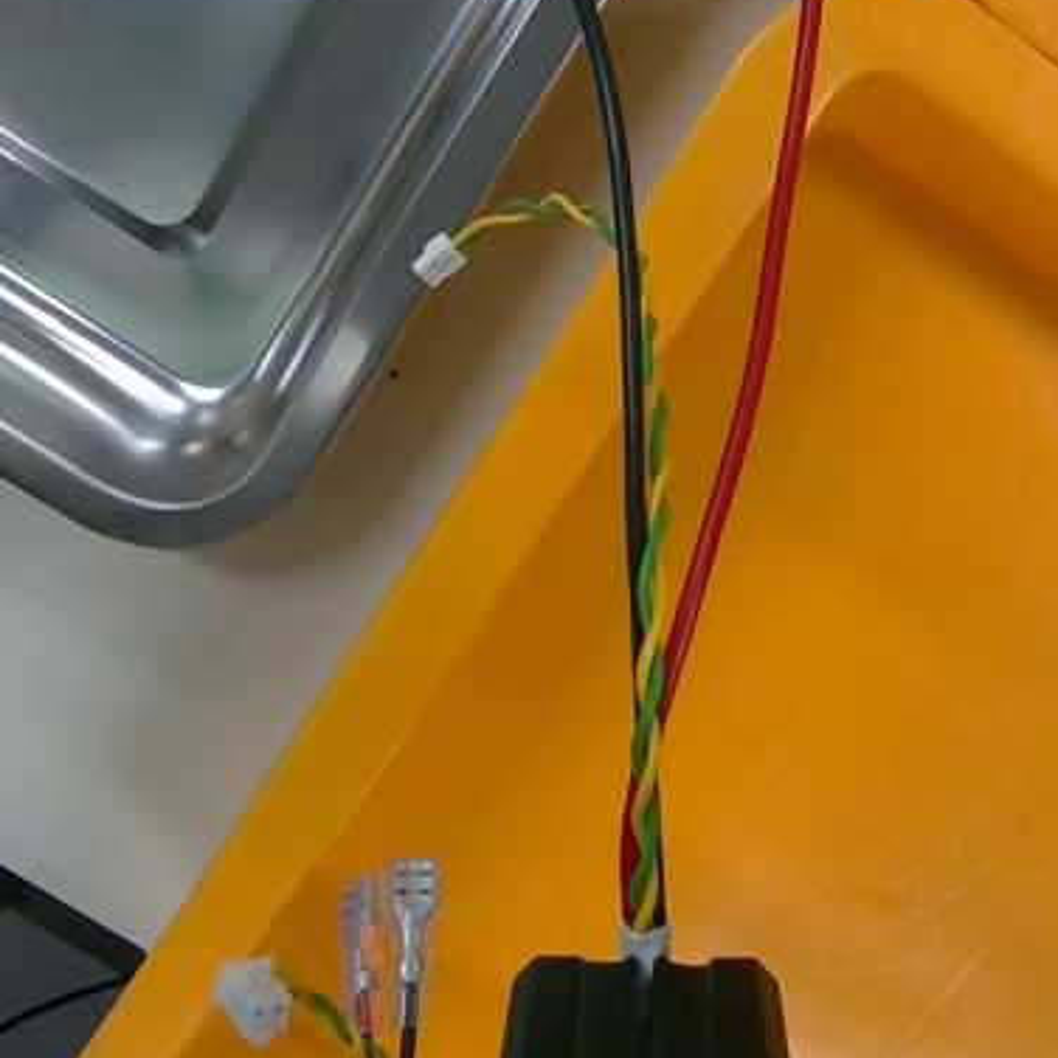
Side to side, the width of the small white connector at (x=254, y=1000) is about 1.3 centimetres.
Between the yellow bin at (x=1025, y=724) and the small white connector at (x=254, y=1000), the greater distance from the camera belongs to the yellow bin.
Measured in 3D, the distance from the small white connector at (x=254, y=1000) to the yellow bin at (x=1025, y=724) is 18.3 centimetres.
